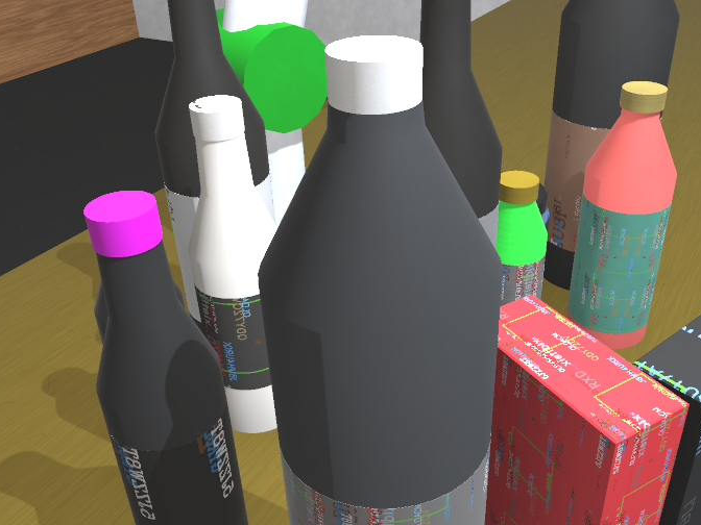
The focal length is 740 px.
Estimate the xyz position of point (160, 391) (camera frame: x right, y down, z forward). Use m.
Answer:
(-0.087, 0.059, 0.343)

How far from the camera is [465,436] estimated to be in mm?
266

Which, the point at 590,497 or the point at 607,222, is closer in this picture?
the point at 590,497

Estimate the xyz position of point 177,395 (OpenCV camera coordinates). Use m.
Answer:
(-0.080, 0.062, 0.347)

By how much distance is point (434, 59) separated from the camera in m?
0.43

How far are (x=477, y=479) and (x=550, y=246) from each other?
15.88 inches

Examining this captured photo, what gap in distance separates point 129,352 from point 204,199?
0.449ft

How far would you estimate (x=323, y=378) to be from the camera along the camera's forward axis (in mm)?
244

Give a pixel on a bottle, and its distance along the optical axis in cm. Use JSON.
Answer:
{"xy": [232, 260], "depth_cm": 45.2}

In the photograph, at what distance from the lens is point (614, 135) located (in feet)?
1.70

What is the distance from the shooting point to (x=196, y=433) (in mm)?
361

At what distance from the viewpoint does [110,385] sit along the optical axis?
34.8 centimetres

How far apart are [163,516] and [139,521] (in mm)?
22

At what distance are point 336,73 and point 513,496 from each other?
216 mm

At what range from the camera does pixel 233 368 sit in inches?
19.50

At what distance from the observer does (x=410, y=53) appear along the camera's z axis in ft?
0.72

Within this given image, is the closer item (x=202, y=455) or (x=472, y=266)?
(x=472, y=266)

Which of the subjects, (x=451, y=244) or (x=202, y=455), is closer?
(x=451, y=244)
